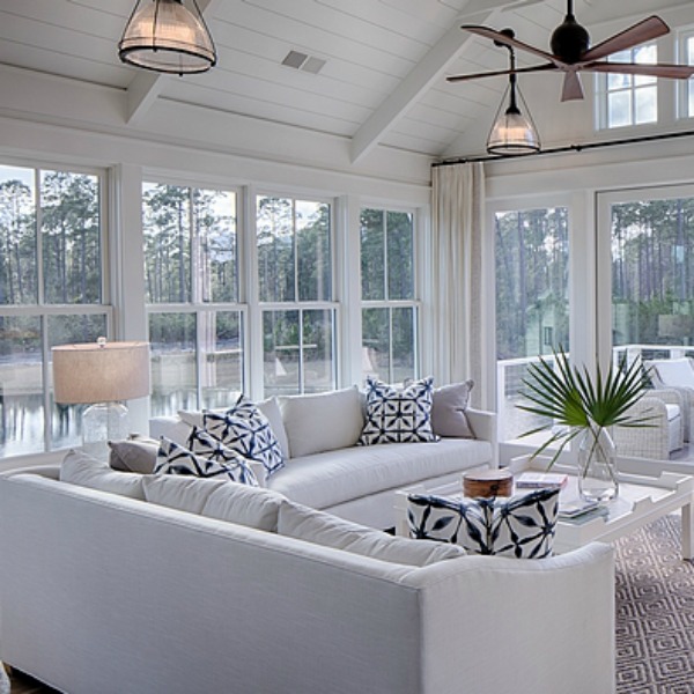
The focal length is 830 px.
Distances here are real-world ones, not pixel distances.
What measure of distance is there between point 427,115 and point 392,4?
1.42 m

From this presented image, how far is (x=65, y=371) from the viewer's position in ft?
12.0

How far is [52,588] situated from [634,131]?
4930mm

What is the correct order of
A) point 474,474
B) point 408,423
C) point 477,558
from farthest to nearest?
point 408,423, point 474,474, point 477,558

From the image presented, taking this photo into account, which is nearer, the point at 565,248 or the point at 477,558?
the point at 477,558

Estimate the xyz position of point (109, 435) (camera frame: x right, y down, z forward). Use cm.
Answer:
(-112, 42, 390)

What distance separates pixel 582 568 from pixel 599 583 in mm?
120

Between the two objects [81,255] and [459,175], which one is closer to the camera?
[81,255]

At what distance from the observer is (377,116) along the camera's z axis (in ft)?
19.2

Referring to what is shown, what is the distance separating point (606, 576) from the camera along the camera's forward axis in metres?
2.40

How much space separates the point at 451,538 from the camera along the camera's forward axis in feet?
7.23

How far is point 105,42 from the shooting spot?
4.20 metres

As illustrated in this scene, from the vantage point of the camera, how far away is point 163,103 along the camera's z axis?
474 centimetres

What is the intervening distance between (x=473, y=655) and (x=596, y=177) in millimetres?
4831

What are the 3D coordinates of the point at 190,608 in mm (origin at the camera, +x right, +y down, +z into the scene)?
(-429, 717, 2268)

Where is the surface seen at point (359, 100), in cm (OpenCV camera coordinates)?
(8, -169, 566)

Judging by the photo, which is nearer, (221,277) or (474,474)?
(474,474)

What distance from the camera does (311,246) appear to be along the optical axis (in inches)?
235

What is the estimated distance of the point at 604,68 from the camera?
365cm

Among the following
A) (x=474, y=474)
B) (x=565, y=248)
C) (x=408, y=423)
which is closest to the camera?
(x=474, y=474)

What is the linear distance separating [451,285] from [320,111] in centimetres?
189

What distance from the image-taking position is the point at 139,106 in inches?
178

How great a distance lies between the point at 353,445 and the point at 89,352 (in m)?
1.95
